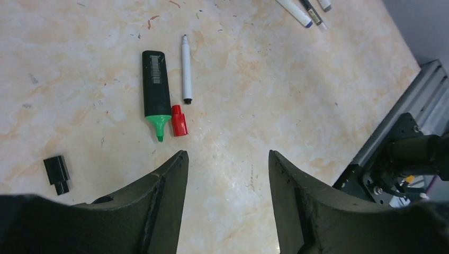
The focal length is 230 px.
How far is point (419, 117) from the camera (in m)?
0.458
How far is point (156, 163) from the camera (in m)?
0.240
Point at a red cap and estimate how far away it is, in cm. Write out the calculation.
Pixel: (178, 117)
Endpoints: (175, 105), (181, 135)
Size in pixels = √((181 - 175)² + (135 - 105)²) = 31 px
Real size ≈ 3.4 cm
Depth = focal length · real size / size in pixels = 230 · 3.4 / 31 = 25.2 cm
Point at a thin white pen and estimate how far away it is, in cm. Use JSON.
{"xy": [187, 96], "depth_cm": 25.6}
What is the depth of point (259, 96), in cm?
30.8
